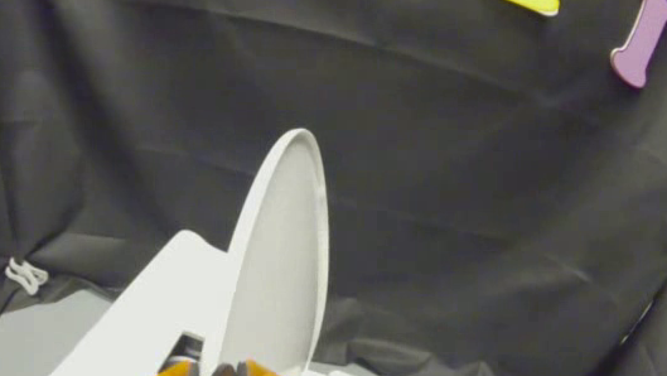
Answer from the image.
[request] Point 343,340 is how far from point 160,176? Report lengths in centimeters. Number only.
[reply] 76.1
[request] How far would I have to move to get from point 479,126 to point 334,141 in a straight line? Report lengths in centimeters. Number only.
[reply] 32.5
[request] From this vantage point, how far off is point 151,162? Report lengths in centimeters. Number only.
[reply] 95.4
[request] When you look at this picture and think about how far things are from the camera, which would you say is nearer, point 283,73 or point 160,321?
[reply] point 160,321
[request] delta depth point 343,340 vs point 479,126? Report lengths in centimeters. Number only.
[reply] 31.8
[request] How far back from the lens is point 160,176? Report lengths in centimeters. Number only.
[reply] 97.4
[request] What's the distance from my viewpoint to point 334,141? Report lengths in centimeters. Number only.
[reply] 88.6
